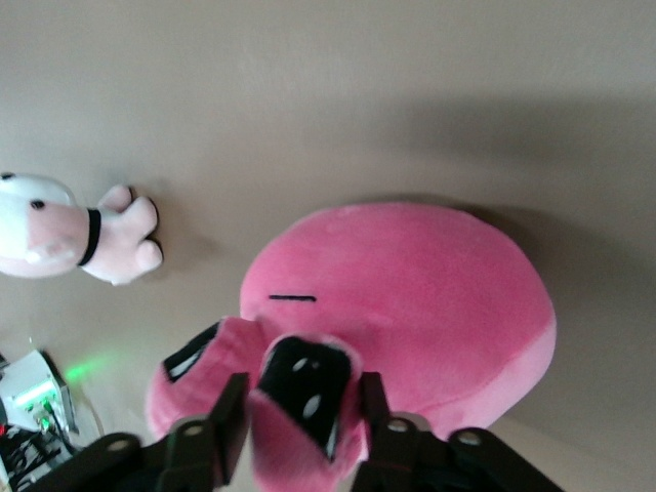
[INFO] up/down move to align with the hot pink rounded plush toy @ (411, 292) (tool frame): 3.6cm up.
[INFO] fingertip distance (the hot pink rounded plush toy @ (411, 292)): 6.5cm.
